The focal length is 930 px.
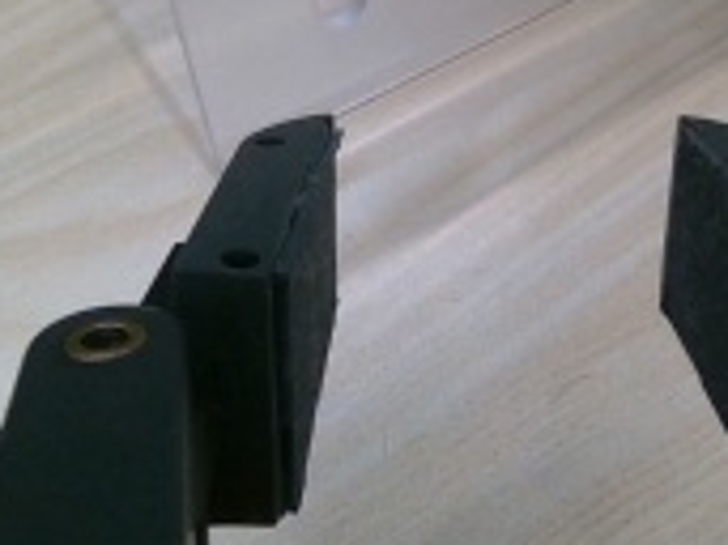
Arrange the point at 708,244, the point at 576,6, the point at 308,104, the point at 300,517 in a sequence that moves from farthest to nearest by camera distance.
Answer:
the point at 576,6 > the point at 308,104 > the point at 300,517 > the point at 708,244

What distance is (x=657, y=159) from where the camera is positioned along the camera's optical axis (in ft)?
0.576

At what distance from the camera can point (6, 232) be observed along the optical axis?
0.568 feet

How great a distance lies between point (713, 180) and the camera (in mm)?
95

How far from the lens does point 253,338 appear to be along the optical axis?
8.2 centimetres

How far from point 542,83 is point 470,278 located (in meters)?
0.048

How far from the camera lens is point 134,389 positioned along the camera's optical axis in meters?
0.071

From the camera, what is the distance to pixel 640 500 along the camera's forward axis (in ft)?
0.478

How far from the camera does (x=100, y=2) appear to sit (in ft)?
0.653

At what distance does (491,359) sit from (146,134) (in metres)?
0.080

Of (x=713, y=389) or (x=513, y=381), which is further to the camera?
(x=513, y=381)

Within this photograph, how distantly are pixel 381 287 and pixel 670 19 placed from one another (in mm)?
90

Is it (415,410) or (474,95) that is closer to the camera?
(415,410)

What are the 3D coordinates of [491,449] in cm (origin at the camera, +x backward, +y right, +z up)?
(-15.1, 2.1, -2.8)

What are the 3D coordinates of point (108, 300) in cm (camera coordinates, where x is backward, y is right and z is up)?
(-16.6, -4.4, -0.5)

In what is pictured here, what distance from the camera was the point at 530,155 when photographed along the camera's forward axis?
0.580 ft

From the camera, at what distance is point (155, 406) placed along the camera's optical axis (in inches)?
2.73

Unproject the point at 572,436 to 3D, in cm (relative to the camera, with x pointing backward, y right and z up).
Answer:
(-15.1, 3.4, -2.7)

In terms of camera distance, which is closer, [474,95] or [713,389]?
[713,389]

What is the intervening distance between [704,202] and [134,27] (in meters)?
0.136

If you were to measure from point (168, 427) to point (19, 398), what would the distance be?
0.49 inches

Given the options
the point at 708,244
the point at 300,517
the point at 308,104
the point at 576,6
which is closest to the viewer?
the point at 708,244
